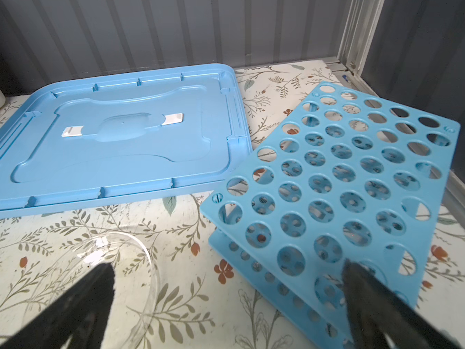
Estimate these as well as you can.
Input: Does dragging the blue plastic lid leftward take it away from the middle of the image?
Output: yes
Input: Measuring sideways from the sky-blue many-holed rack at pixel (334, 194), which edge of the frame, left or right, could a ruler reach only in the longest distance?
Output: left
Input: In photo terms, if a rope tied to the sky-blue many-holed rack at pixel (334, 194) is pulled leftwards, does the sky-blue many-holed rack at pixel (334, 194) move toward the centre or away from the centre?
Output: toward the centre
